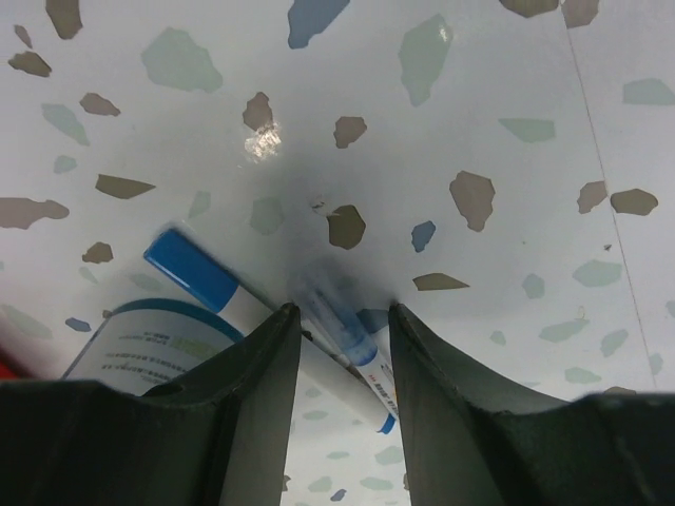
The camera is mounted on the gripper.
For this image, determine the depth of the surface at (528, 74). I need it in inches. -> 4.0
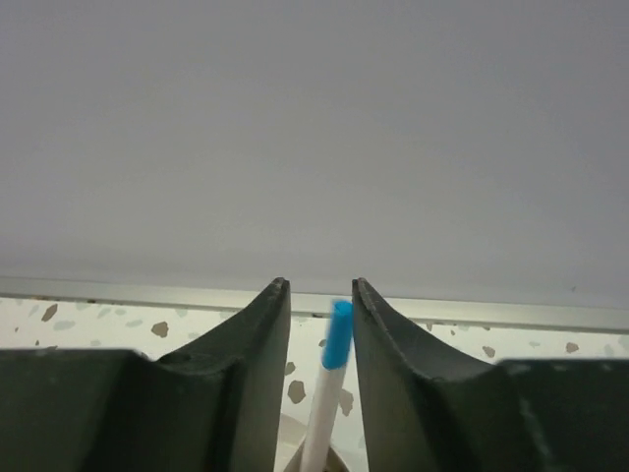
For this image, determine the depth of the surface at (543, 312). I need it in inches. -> 13.5
